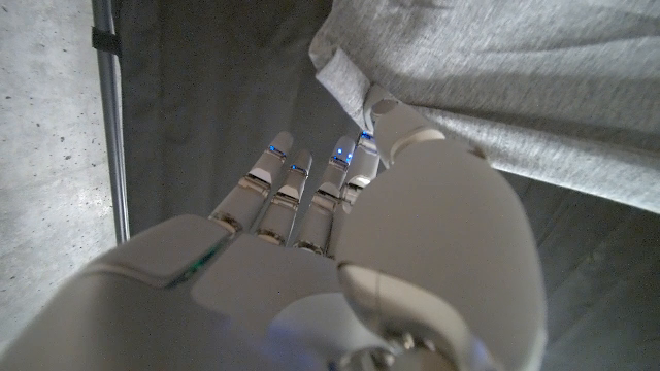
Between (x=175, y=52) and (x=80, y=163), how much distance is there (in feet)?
0.97

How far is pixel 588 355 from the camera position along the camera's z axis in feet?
1.71

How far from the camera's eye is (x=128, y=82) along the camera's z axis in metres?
0.34

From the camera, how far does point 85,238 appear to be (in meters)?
0.49

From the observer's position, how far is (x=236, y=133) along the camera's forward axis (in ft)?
1.20

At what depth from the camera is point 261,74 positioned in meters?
0.33

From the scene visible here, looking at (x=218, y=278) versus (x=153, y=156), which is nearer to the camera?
(x=218, y=278)

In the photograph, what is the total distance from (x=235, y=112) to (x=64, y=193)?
368mm

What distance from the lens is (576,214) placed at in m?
0.40

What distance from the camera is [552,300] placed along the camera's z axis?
0.47 metres

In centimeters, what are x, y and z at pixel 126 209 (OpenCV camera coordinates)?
(-37.9, 3.3, 43.4)

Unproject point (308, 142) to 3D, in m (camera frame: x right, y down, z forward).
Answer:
(-0.027, -0.072, 0.366)

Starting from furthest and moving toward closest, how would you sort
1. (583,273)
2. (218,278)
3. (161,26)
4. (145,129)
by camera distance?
(583,273) > (145,129) > (161,26) > (218,278)

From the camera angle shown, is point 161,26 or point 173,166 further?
point 173,166

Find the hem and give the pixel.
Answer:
(355, 76)

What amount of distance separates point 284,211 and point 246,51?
11.53 inches

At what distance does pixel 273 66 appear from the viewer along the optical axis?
32.8 centimetres

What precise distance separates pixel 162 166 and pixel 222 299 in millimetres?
431
